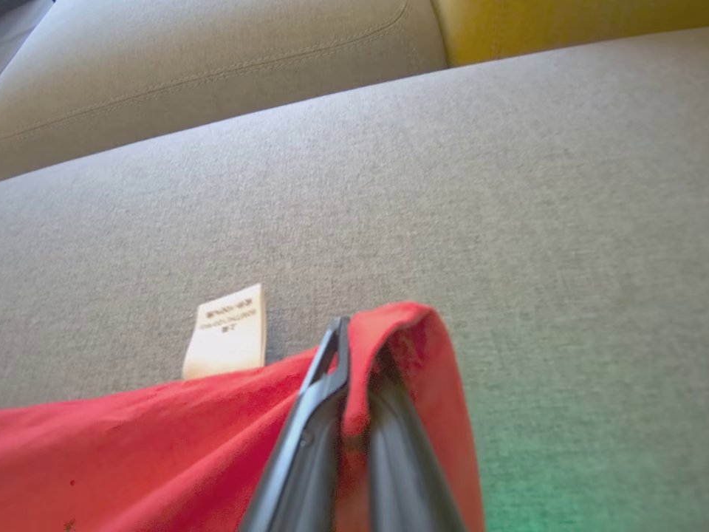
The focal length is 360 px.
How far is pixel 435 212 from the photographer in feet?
0.496

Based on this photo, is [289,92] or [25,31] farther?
[25,31]

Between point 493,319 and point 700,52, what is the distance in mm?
200

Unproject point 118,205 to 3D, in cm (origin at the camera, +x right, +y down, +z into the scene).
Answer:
(-13.1, -3.4, 20.1)

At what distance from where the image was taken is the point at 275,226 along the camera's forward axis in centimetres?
16.4

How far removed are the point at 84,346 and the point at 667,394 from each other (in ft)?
0.677

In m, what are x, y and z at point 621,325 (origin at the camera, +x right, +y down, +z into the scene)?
(0.083, 0.019, 0.112)

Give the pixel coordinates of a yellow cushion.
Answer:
[614, 19]

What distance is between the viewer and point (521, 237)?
137 millimetres

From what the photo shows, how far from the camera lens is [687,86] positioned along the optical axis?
176 millimetres

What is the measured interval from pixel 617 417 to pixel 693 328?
0.127 feet

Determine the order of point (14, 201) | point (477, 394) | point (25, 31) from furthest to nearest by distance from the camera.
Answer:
point (25, 31) > point (14, 201) > point (477, 394)

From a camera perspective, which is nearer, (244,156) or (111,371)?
(111,371)

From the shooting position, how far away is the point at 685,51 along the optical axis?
19.4 cm

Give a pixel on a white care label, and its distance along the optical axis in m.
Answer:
(227, 332), 0.131 m

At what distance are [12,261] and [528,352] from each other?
254 millimetres

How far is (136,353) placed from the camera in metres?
0.138

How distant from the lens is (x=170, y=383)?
12.7cm

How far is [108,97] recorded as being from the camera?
1.219ft
